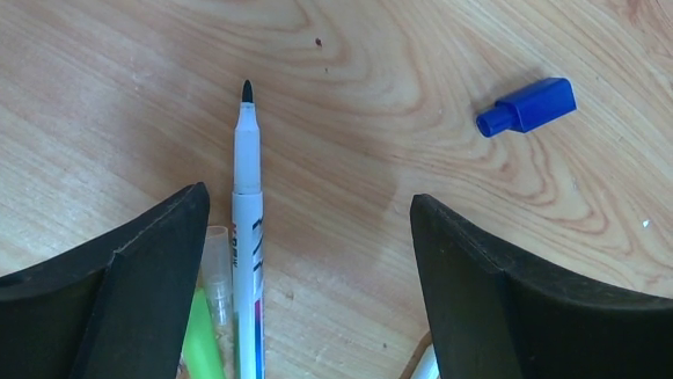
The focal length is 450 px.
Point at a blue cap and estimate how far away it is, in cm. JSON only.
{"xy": [540, 103], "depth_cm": 15.7}
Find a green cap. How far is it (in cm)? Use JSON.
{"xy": [200, 350], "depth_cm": 14.9}
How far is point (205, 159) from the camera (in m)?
0.151
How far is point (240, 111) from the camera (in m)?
0.146
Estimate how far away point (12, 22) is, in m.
0.133
